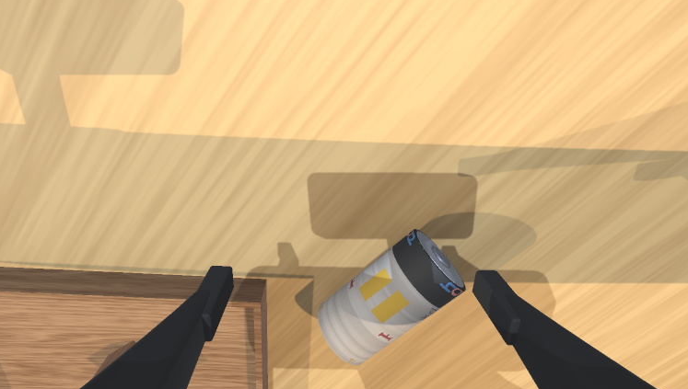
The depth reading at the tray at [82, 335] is 180 millimetres.
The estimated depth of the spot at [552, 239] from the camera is 172 millimetres.
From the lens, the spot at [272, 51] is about 129 millimetres away.
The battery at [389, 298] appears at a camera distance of 144 millimetres.
